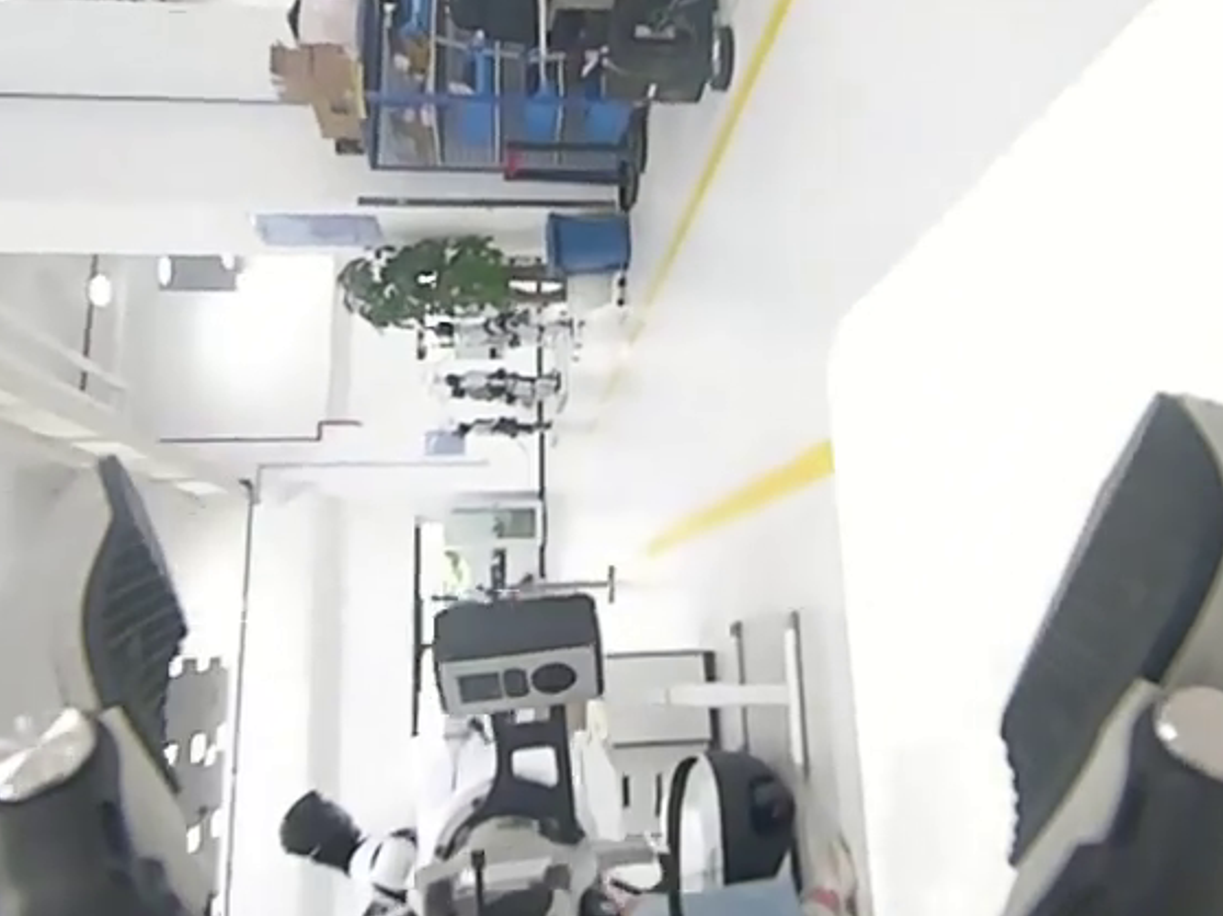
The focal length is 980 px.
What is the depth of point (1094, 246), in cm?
42.1
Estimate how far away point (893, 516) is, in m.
0.64
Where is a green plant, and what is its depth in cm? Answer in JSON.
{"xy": [430, 275], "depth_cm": 589.7}
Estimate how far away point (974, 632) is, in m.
0.52
